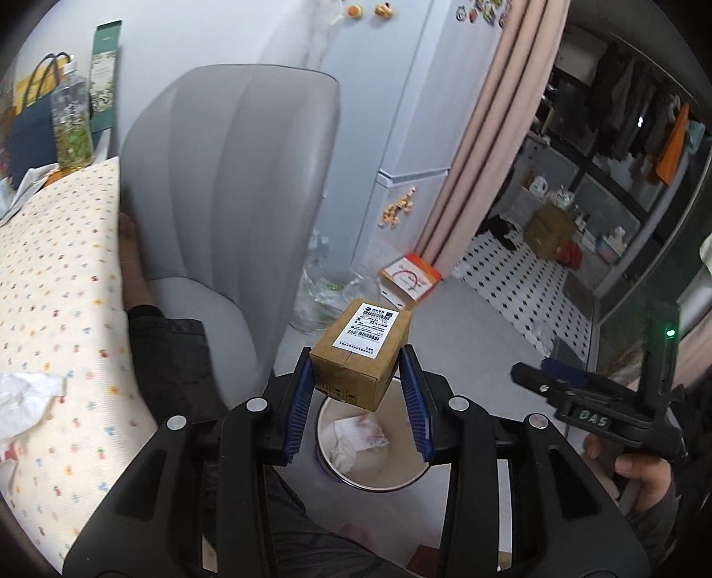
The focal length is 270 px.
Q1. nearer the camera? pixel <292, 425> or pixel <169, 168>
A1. pixel <292, 425>

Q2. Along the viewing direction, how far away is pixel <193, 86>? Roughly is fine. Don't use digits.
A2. fourteen inches

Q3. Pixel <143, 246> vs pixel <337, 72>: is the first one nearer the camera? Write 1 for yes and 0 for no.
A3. 1

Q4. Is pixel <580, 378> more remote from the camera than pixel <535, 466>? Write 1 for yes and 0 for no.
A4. 1

